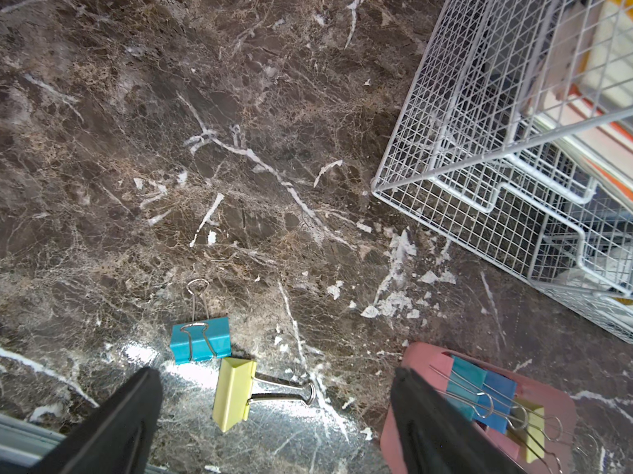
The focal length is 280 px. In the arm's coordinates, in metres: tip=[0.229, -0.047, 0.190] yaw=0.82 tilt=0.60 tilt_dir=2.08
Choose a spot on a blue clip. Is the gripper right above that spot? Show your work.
Blue clip: pixel (192, 348)
Spot straight below the gripper: (237, 299)
Offset right in the image: about -0.040 m
Offset up in the image: about -0.035 m
Image right, in the arm's axes = (cos(yaw), sin(yaw)) = (cos(0.82), sin(0.82)) = (0.682, 0.731)
Image up, in the arm's axes = (-sin(yaw), cos(yaw)) = (-0.731, 0.682)
Move = offset right * image right + offset up * image up = -0.040 * (0.682, 0.731) + (-0.035) * (-0.731, 0.682) = (-0.002, -0.053) m
Goal = tip + move = (0.229, -0.047) + (-0.002, -0.053) = (0.227, -0.100) m
Distance to move = sqrt((-0.002)^2 + (-0.053)^2) = 0.053 m
Lined up (within 0.02 m)? 0.053 >= 0.02, so no
